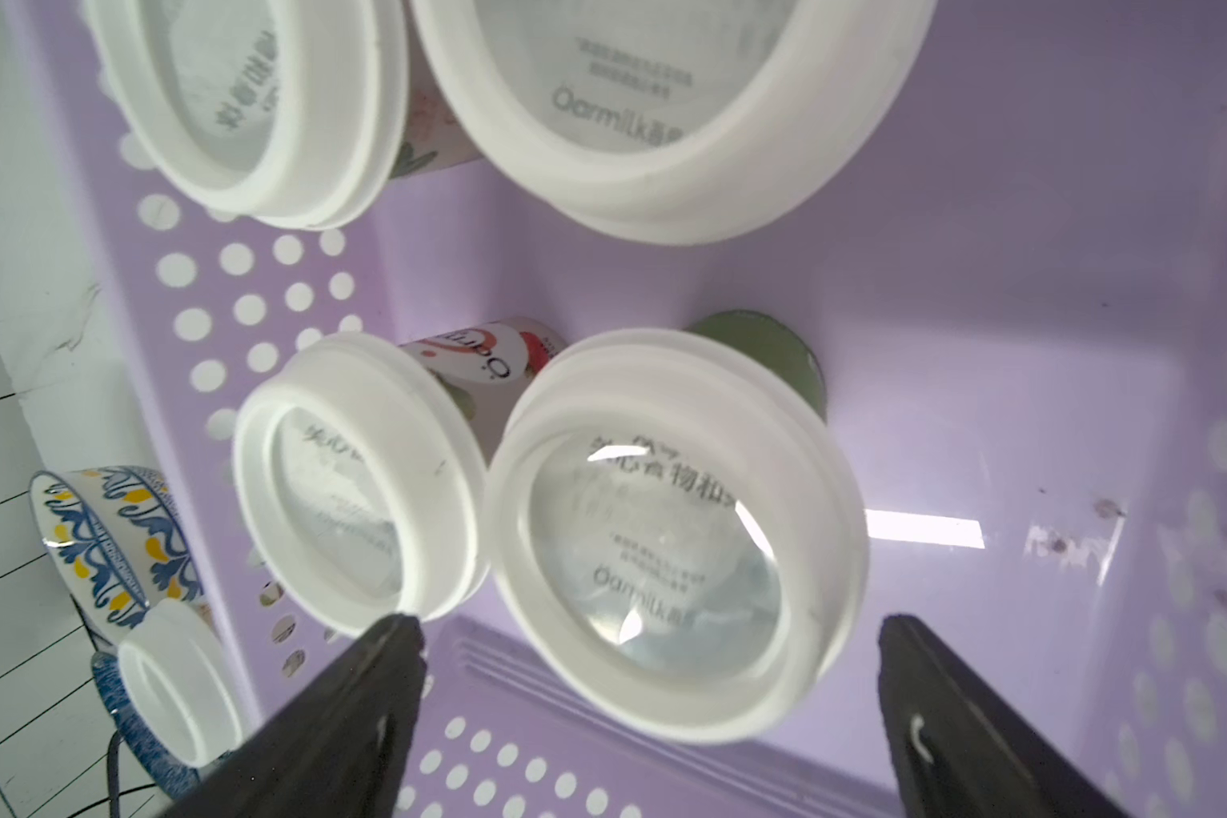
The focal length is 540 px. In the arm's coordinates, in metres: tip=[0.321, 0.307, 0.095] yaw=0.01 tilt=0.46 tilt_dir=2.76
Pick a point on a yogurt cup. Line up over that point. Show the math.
Yogurt cup: pixel (675, 539)
Spot straight below the gripper: (672, 607)
Gap right in the image ≈ -0.001 m
Gap up in the image ≈ 0.013 m
Image right, in the arm's axes = (cos(yaw), sin(yaw)) = (cos(0.01), sin(0.01)) = (1.000, 0.010)
Image up, in the arm's axes = (-sin(yaw), cos(yaw)) = (-0.010, 1.000)
Move = gap right × image right + gap up × image up = -0.001 × (1.000, 0.010) + 0.013 × (-0.010, 1.000) = (-0.001, 0.013) m
Goal = tip + move = (0.321, 0.307) + (-0.001, 0.013) = (0.320, 0.320) m
Distance to move = √((-0.001)² + 0.013²) = 0.013 m
Already lined up (within 0.02 m)? 0.013 < 0.02, so yes
